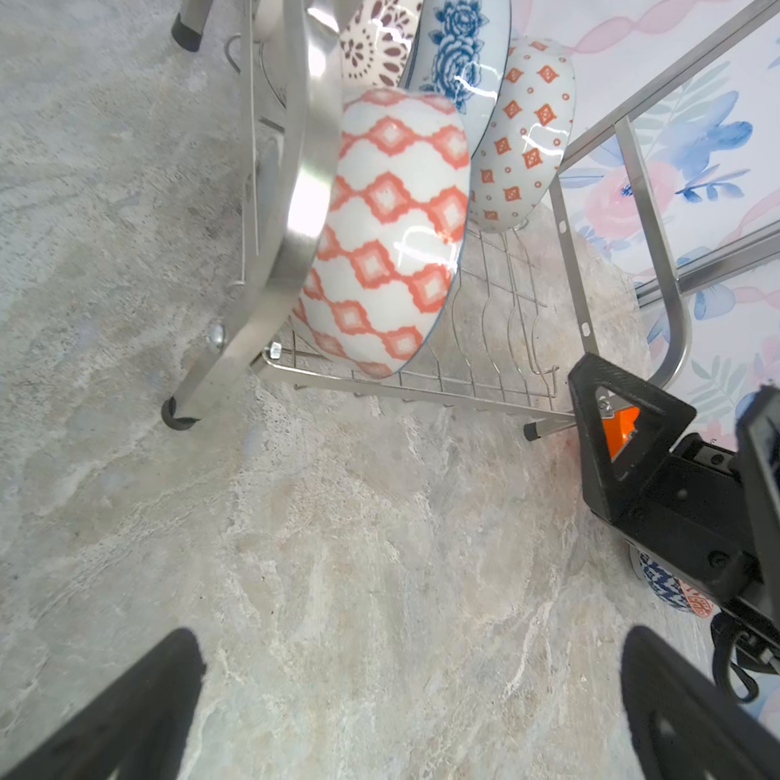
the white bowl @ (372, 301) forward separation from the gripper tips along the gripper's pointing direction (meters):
0.091
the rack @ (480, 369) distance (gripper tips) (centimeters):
31.1
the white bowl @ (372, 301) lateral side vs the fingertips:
left
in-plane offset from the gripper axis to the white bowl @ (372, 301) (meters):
0.015 left, then 0.046 up
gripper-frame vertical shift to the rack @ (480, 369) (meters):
0.068 down
